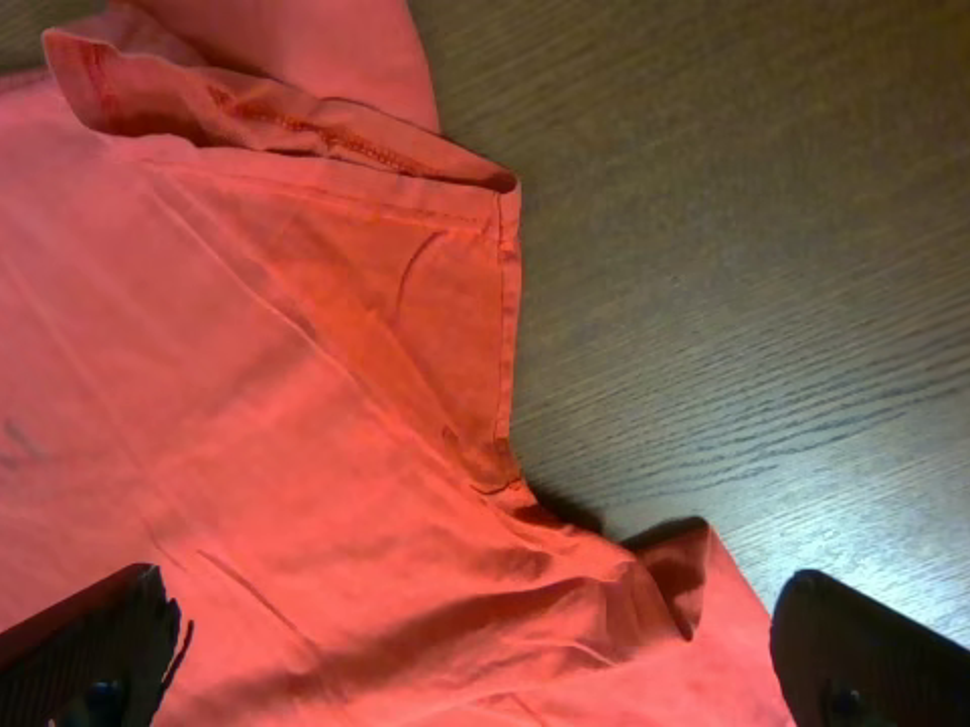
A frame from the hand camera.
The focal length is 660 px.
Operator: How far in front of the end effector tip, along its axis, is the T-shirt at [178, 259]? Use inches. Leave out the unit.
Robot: 7.6
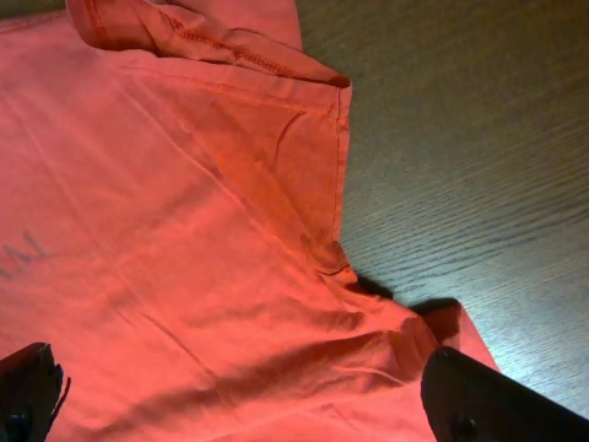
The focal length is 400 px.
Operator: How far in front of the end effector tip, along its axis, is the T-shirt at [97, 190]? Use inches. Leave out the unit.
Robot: 7.4
